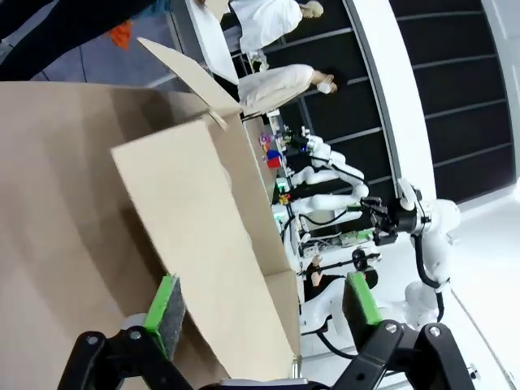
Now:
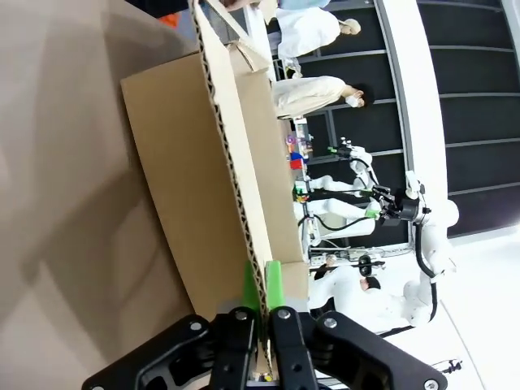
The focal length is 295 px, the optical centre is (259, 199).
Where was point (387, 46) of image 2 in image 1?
[353, 24]
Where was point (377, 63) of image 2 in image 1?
[345, 43]
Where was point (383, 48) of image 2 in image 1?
[349, 26]
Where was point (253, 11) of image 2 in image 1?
[201, 10]
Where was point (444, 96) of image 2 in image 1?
[418, 66]
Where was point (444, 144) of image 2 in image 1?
[423, 116]
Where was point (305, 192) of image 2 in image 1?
[287, 190]
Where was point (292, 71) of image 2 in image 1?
[259, 63]
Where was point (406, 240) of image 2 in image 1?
hidden
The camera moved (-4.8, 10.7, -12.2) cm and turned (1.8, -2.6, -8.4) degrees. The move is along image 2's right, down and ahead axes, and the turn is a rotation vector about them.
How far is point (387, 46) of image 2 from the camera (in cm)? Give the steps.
In image 1: (353, 24)
Lens distortion: too large to triangulate
Depth by eye ≈ 399.3 cm
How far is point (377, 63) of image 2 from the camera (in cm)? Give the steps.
In image 1: (345, 43)
Lens distortion: too large to triangulate
Depth by eye ≈ 416.2 cm
